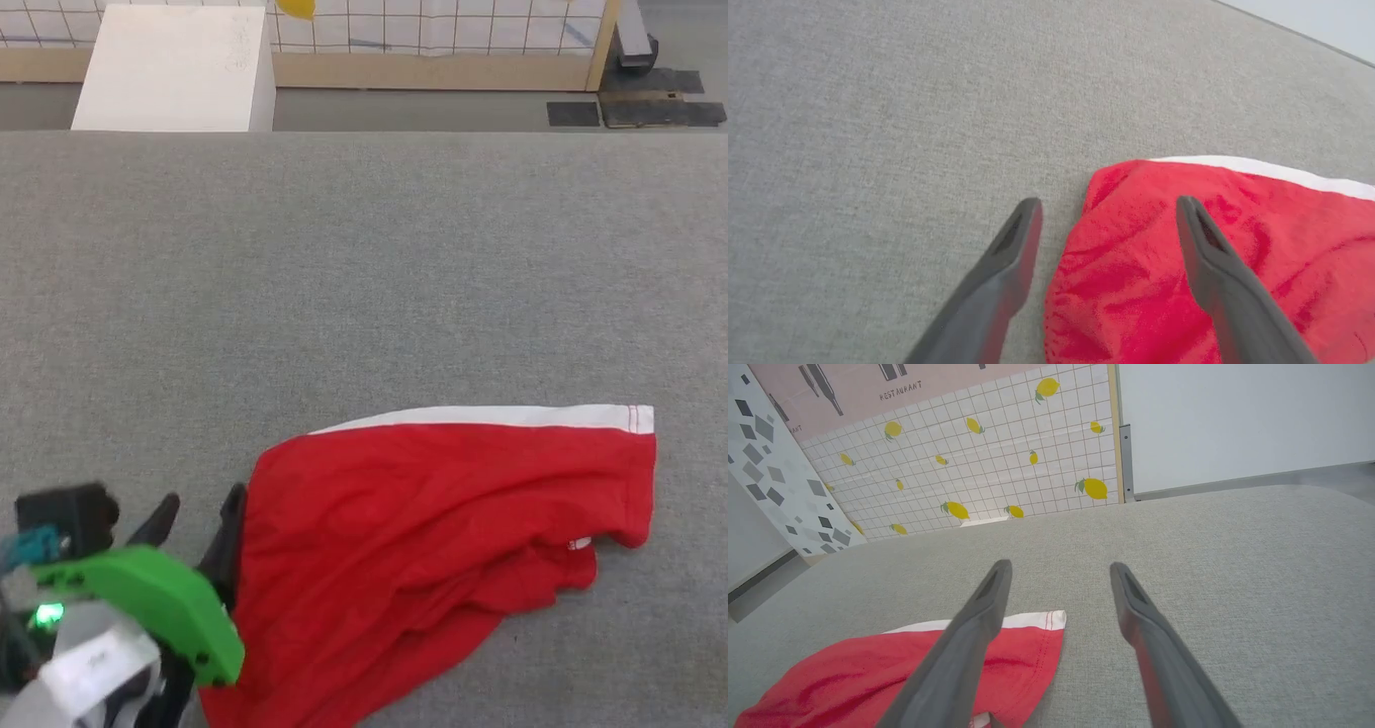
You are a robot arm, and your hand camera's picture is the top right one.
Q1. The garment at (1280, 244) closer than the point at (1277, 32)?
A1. Yes

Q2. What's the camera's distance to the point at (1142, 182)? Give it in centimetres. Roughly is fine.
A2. 18 cm

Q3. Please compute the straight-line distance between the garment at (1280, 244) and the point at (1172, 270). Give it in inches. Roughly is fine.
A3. 3 in

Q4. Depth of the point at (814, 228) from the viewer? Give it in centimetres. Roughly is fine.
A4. 17 cm

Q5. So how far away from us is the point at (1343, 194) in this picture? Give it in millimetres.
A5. 231 mm

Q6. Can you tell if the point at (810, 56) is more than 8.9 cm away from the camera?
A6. Yes

